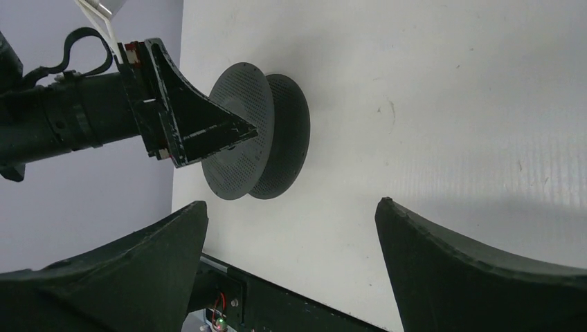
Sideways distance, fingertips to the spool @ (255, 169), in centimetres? My estimate is 4.3 centimetres left.
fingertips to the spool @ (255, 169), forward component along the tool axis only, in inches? About 6.1 inches.
